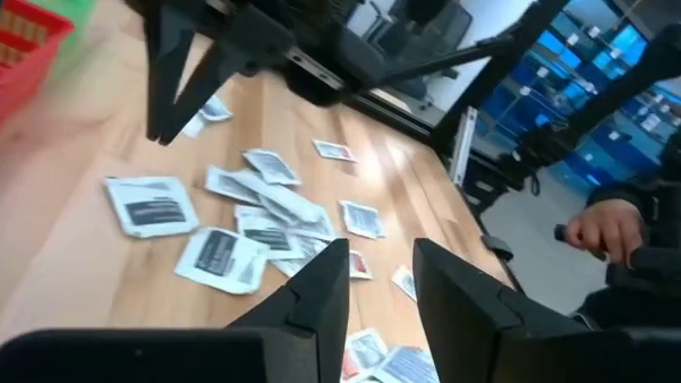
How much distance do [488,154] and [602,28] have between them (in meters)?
4.488

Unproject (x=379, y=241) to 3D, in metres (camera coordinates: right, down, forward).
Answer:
(0.041, 0.054, 0.392)

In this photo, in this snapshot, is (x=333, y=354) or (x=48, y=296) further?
(x=48, y=296)

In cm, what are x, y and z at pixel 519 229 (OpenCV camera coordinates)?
(153.8, 32.7, 309.6)

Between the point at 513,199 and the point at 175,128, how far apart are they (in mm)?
3875

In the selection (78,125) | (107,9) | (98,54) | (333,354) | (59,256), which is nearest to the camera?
(333,354)

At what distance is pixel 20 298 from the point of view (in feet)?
0.611

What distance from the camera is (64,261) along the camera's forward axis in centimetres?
21.0

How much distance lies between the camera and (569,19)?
12.947 ft

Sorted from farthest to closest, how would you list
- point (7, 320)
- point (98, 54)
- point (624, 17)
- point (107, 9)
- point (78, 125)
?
point (624, 17) → point (107, 9) → point (98, 54) → point (78, 125) → point (7, 320)

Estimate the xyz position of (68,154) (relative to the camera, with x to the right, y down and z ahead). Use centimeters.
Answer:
(-19.3, -2.6, 26.3)

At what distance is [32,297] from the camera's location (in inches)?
7.44

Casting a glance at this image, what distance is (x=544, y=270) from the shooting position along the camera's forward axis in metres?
2.757

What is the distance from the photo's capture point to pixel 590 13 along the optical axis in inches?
157.46

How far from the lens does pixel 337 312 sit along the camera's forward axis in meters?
0.080

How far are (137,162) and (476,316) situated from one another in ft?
0.968

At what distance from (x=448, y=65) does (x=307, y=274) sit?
616 mm

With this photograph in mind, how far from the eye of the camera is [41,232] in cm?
21.4

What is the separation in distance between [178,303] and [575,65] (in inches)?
197.25

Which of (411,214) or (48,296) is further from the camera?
(411,214)

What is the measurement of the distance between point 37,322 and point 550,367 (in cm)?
22.7

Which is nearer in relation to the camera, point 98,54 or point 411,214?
point 98,54

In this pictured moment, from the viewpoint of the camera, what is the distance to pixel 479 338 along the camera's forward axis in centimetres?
6.5
